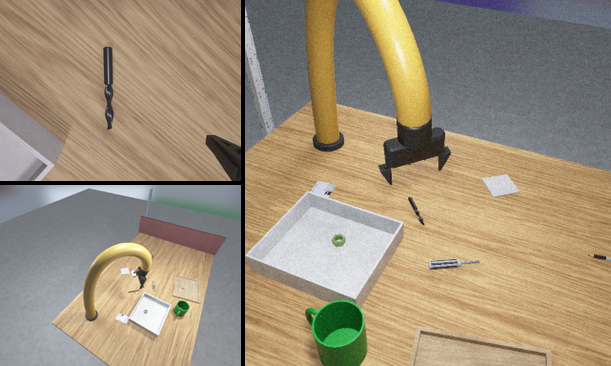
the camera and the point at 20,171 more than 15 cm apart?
Yes.
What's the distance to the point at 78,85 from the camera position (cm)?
21.6 cm.
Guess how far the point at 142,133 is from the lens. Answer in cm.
23.1 cm.
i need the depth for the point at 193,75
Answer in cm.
23.0 cm.
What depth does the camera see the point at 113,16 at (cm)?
21.2 cm.
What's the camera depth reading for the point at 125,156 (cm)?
23.2 cm.
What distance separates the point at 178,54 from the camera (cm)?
22.5 cm.
